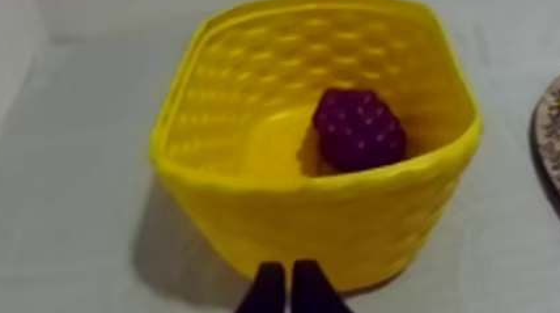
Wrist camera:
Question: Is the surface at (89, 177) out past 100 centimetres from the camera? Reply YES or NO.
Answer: NO

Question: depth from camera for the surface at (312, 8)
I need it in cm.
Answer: 42.4 centimetres

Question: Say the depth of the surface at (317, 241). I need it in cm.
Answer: 27.5 centimetres

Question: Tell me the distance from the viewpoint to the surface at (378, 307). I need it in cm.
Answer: 31.5 centimetres

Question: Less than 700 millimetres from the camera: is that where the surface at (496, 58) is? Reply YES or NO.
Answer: YES

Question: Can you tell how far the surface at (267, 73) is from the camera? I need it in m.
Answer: 0.456 metres

